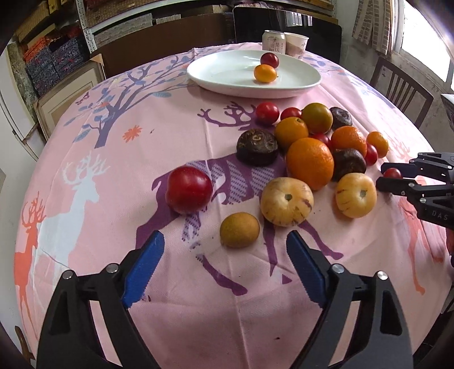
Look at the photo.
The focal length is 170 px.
If the dark red apple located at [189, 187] is struck on the side facing toward the orange located at [309, 160], which way does it get knocked from the camera's view, left or right?
(A) left
(B) right
Answer: A
If you stood facing the lens, would the orange located at [309, 160] be on your right compared to the dark red apple?
(A) yes
(B) no
Answer: B
